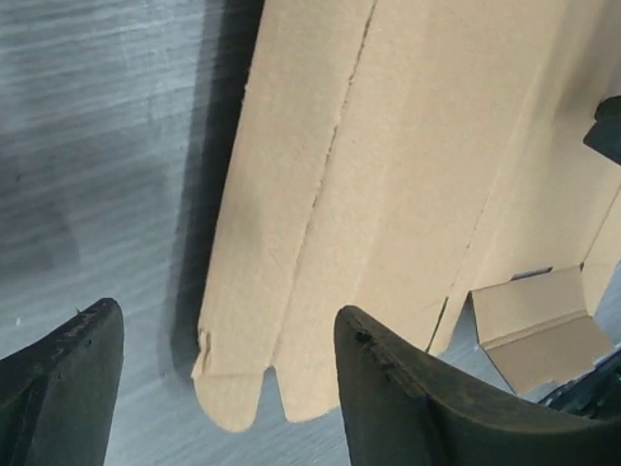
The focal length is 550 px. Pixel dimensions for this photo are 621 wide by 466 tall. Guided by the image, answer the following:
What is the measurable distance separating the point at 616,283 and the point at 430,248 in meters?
0.288

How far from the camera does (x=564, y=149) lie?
12.44 inches

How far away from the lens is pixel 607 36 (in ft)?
0.961

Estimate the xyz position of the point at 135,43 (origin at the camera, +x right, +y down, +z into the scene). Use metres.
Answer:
(-0.045, -0.049, 0.137)

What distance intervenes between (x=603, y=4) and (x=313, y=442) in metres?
0.253

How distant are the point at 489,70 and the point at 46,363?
0.692 ft

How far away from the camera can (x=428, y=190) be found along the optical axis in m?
0.248

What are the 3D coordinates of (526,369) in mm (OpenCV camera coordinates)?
(125, 81, 340)

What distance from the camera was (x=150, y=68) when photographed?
0.143 m

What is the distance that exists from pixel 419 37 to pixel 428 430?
0.157m

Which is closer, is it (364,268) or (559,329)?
(364,268)

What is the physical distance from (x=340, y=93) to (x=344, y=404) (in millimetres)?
101

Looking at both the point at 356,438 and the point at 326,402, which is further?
the point at 326,402

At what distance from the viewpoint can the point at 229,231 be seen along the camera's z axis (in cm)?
18.2

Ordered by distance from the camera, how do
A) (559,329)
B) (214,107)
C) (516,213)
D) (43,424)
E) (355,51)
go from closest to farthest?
(43,424), (214,107), (355,51), (516,213), (559,329)

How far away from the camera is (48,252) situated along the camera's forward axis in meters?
0.145

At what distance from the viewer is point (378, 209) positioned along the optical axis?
22.7cm

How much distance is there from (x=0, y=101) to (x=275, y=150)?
0.275 feet

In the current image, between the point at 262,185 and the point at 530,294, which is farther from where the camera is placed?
the point at 530,294

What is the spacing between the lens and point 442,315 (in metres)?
0.308

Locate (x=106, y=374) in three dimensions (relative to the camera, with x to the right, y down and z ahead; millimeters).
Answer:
(-47, 33, 122)

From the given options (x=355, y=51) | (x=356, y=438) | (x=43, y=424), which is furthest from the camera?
(x=355, y=51)

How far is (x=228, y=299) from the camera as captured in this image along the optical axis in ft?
0.637
